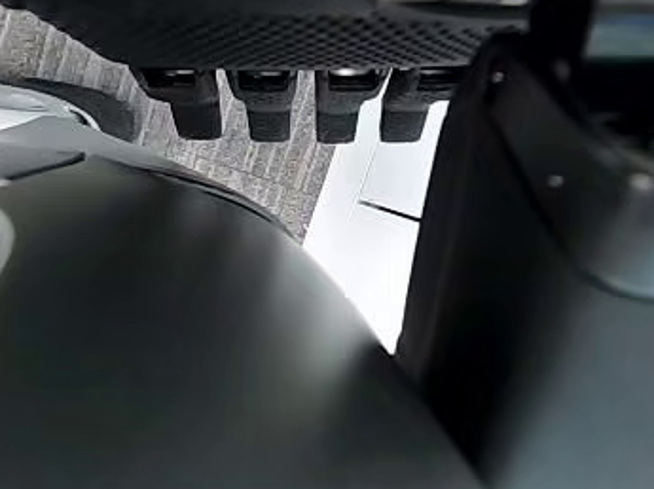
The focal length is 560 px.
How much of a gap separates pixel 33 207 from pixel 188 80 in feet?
0.173

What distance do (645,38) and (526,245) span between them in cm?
2.3

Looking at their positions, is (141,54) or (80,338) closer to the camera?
(80,338)

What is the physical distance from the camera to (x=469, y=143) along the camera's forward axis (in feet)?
0.202

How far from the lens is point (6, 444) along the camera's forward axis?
0.151 feet

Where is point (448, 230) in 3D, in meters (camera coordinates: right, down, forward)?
(0.014, -0.002, 0.064)

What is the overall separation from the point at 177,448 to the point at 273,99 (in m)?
0.105

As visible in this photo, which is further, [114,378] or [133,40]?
[133,40]

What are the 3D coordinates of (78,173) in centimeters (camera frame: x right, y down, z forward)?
(-4.2, -1.2, 9.4)

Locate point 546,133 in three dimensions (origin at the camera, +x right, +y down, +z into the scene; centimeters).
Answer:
(2.1, -1.0, 5.3)

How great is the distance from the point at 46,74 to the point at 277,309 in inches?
21.66

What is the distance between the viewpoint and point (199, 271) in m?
0.072

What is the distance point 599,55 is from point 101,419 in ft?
0.189

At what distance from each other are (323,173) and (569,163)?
1.988 ft

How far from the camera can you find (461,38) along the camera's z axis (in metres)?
0.076

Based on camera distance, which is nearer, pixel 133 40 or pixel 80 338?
pixel 80 338

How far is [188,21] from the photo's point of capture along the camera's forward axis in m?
0.074

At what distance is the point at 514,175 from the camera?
5.6 centimetres

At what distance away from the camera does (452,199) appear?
2.50 inches

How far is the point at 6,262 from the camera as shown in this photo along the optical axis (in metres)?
0.066

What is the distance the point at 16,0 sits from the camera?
0.212ft
